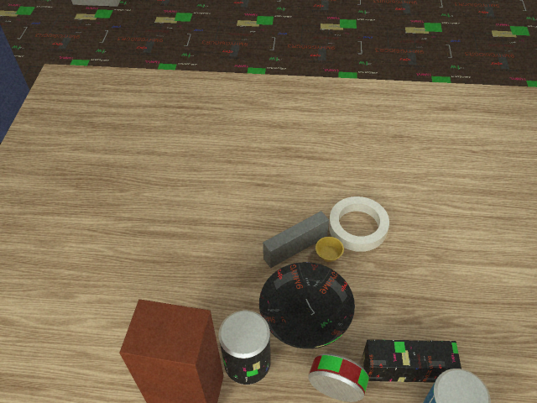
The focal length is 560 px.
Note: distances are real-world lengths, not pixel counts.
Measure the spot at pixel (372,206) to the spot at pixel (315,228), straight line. 0.132 m
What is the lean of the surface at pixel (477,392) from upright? 90°
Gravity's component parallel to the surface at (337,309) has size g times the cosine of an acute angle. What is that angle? 36°
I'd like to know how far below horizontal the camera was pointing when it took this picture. 51°
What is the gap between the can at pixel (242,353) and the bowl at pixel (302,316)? 0.004 m
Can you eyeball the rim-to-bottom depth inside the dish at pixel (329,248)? 0.016 m
